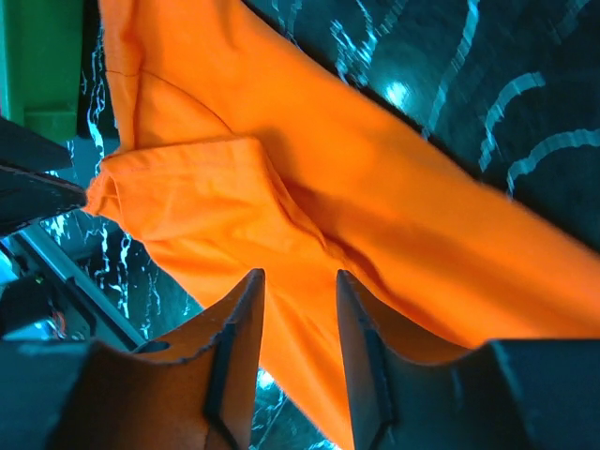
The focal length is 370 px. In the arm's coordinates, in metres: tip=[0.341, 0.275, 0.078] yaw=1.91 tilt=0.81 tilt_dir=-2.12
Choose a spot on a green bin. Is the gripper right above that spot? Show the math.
Green bin: pixel (40, 30)
Going straight down, the gripper lands at: (353, 244)
Offset right in the image ≈ -0.244 m
Offset up in the image ≈ 0.129 m
Image right, in the arm's axes = (cos(yaw), sin(yaw)) = (cos(1.91), sin(1.91)) = (-0.333, 0.943)
Image up, in the arm's axes = (-sin(yaw), cos(yaw)) = (-0.943, -0.333)
Move = offset right * image right + offset up * image up = -0.244 * (-0.333, 0.943) + 0.129 * (-0.943, -0.333) = (-0.040, -0.273) m
Goal = tip + move = (0.341, 0.275) + (-0.040, -0.273) = (0.301, 0.002) m
Length of the move = sqrt((-0.040)^2 + (-0.273)^2) = 0.276 m
Lined up (within 0.02 m)? 0.276 >= 0.02, so no
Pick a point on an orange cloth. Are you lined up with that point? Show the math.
Orange cloth: pixel (253, 161)
Going straight down, the gripper lands at: (353, 244)
Offset right in the image ≈ -0.049 m
Offset up in the image ≈ 0.041 m
Image right, in the arm's axes = (cos(yaw), sin(yaw)) = (cos(1.91), sin(1.91)) = (-0.333, 0.943)
Image up, in the arm's axes = (-sin(yaw), cos(yaw)) = (-0.943, -0.333)
Move = offset right * image right + offset up * image up = -0.049 * (-0.333, 0.943) + 0.041 * (-0.943, -0.333) = (-0.022, -0.060) m
Goal = tip + move = (0.341, 0.275) + (-0.022, -0.060) = (0.319, 0.215) m
Length of the move = sqrt((-0.022)^2 + (-0.060)^2) = 0.064 m
Lined up (within 0.02 m)? 0.064 >= 0.02, so no
